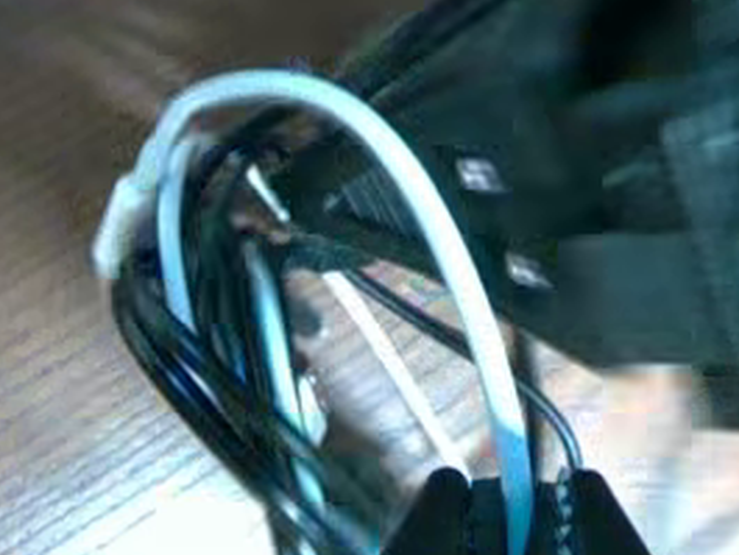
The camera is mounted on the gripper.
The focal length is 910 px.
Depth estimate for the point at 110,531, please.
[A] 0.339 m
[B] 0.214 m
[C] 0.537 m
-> [B]
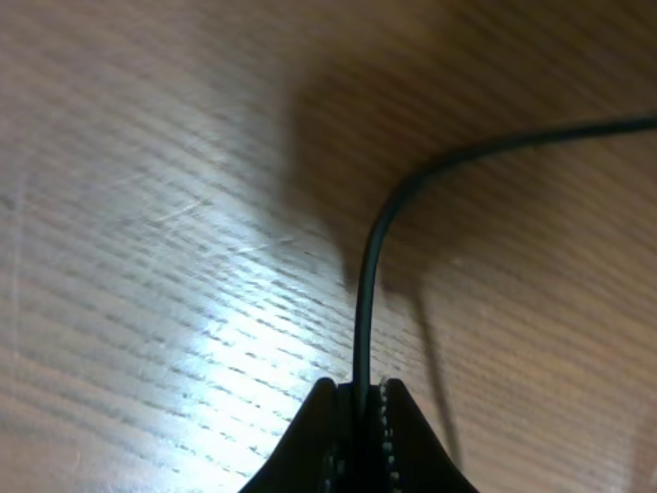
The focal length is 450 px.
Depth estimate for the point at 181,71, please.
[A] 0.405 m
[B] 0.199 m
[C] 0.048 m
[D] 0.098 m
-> [D]
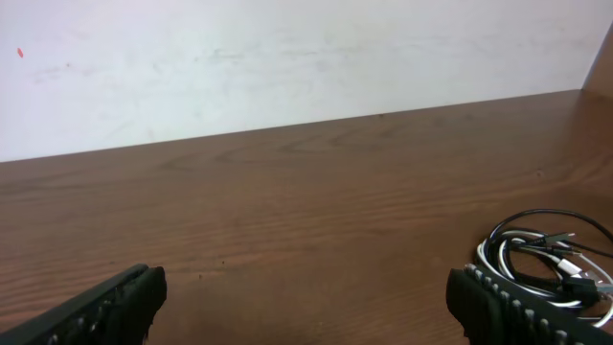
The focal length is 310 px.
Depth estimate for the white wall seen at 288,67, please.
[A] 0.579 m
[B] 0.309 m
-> [A]
